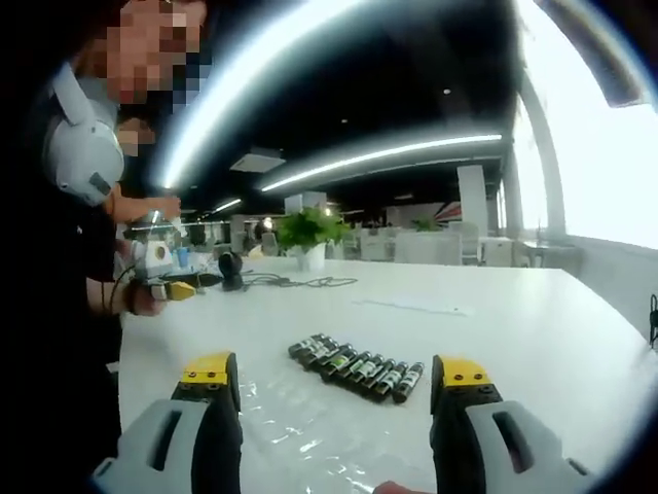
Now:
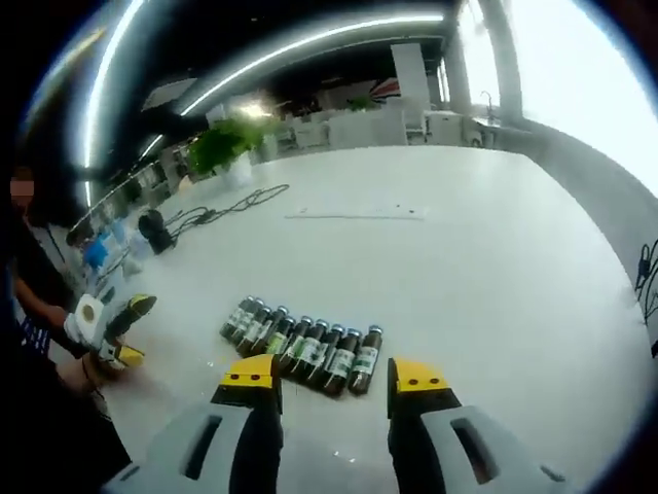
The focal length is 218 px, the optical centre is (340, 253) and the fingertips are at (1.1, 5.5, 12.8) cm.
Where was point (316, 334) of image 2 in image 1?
[373, 361]
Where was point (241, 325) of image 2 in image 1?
[311, 347]
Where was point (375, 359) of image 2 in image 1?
[417, 379]
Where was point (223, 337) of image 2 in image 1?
[288, 355]
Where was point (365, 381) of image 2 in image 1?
[407, 391]
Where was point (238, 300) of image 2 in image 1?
[306, 337]
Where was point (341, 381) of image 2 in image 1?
[388, 390]
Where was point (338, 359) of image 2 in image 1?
[389, 375]
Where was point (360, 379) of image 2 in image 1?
[404, 388]
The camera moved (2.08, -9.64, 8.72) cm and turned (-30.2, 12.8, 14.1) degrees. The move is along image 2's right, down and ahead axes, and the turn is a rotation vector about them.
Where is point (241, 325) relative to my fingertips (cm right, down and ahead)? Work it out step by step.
Match in image 1: (311, 347)
Lens distortion: large, but it mostly cancels out here
Corrected for the turn = (311, 347) rotated by (30.2, -12.8, -14.1) degrees = (273, 239)
Parallax in y = 239 - 325 = -86 px
Pixels from centre = 239 - 253 = -14 px
Depth = (focal length × move down - pixels from centre × move ahead) / parallax = (218 × (-9.64) - (-14) × 8.72) / (-86) = (-2101.52 - (-122.08)) / (-86) = -1979.44 / (-86) = 23.0 cm
Right of the camera ≈ -11.8 cm
Down from the camera ≈ 8.6 cm
Offset = (right, down, depth) - fingertips = (-11.8, 8.6, 23.0) - (1.1, 5.5, 12.8) = (-12.9, 3.1, 10.2) cm
If I closed now, would that point be between the fingertips? no
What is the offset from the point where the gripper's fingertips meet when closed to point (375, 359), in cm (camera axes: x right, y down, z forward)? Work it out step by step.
Match in image 1: (417, 379)
Lens distortion: too large to triangulate
Depth by eye ≈ 17.9 cm
Right of the camera ≈ 3.2 cm
Down from the camera ≈ 9.6 cm
Offset = (right, down, depth) - fingertips = (3.2, 9.6, 17.9) - (1.1, 5.5, 12.8) = (2.1, 4.1, 5.1) cm
If I closed now, would that point be between the fingertips? no
